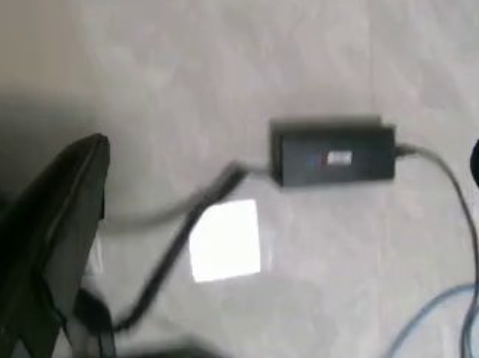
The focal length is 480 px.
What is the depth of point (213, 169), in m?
0.807
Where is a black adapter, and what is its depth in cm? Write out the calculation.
Location: (326, 151)
Opposite edges: (272, 154), (393, 148)
Span in the image = √((393 − 272)² + (154 − 148)²) = 121 px
Real span ≈ 21.2 cm
Distance from the camera = focal length × real span ÷ span in the image = 480 × 21.2 ÷ 121 = 84.1 cm
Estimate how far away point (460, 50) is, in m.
0.883
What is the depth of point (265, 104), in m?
0.814
